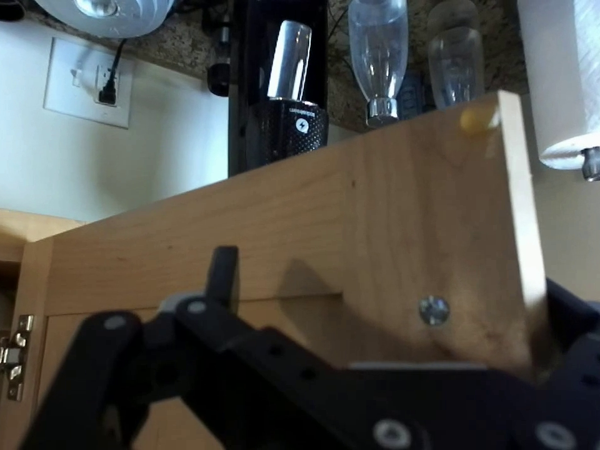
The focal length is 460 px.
Operator: I'd like the distance from the camera to the spot at pixel 314,230. In m, please.
Robot: Around 0.16 meters.
Operator: I'd like the distance from the camera to the spot at pixel 97,65. In m, please.
Robot: Around 0.74 meters.
Operator: I'd like the distance from the camera to the spot at pixel 286,329. In m, please.
Robot: Around 0.16 meters.
Operator: I'd like the distance from the camera to the spot at pixel 19,290. In m, please.
Robot: Around 0.34 meters.
Operator: I'd like the distance from the camera to the spot at pixel 491,103. In m, please.
Robot: Around 0.13 meters.
Operator: I'd like the distance from the camera to the spot at pixel 24,114. In m, please.
Robot: Around 0.67 meters.
